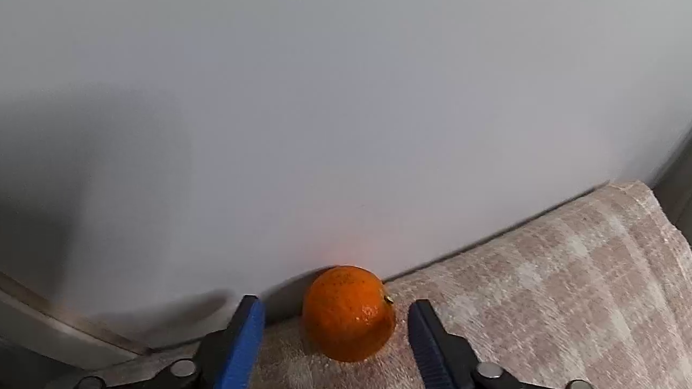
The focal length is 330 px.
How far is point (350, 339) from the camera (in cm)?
11.4
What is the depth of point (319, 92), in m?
0.069
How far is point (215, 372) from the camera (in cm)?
7.6
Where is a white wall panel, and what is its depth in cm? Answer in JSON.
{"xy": [330, 70], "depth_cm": 6.5}
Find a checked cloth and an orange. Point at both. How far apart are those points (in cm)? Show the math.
Checked cloth: at (572, 312), depth ≈ 12.3 cm
Orange: at (349, 320), depth ≈ 11.3 cm
Gap in the image plane ≈ 10.8 cm
Depth gap = 12.3 − 11.3 = 1.0 cm
Total distance = √(gap in the image plane² + depth gap²) = √(10.8² + 1.0²) = 10.8 cm
